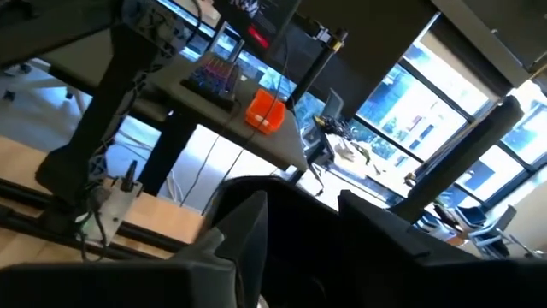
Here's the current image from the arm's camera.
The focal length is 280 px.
From the camera's viewpoint, the farther of the spot at <47, 127> and the spot at <408, 20> is the spot at <408, 20>.
The picture puts the spot at <386, 183> at a depth of 2.2 m.
Between the spot at <190, 240> and the spot at <55, 145>, the greater distance from the camera belongs to the spot at <55, 145>.
Out of the spot at <521, 171> and the spot at <197, 71>, closest to the camera is the spot at <197, 71>.
